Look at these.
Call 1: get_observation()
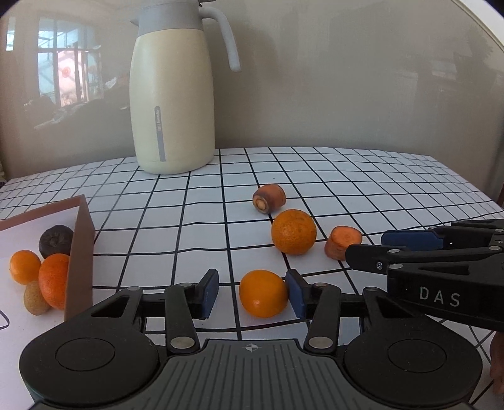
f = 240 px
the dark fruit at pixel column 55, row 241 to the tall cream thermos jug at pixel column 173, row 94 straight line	0.230 meters
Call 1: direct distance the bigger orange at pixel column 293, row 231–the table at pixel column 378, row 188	0.212 meters
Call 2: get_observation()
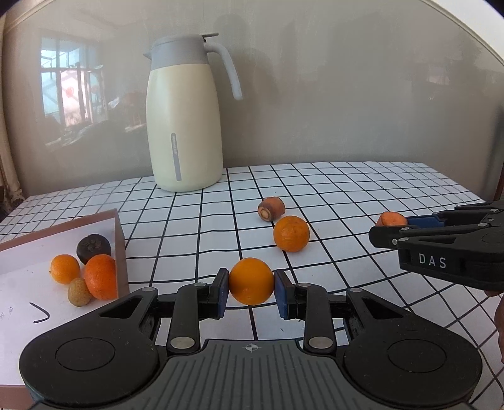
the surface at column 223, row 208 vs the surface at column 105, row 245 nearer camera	the surface at column 105, row 245
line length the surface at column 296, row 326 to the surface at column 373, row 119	0.553 meters
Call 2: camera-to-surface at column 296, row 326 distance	0.173 meters
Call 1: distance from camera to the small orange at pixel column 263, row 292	0.133 meters
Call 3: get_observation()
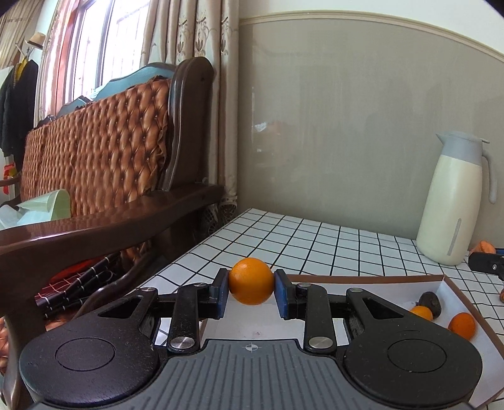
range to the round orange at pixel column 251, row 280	0.138 meters
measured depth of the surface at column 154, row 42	0.537 meters
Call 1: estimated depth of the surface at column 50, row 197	0.281 meters
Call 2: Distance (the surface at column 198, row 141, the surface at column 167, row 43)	0.177 meters
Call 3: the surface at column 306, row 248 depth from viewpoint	0.438 meters
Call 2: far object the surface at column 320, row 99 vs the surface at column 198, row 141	the surface at column 320, row 99
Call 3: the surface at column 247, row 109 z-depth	0.590 meters
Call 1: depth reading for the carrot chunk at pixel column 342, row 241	0.185 meters
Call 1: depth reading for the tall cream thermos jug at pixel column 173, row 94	0.272 meters
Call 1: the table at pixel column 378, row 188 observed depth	0.317 meters
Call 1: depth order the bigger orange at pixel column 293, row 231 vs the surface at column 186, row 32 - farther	the surface at column 186, row 32
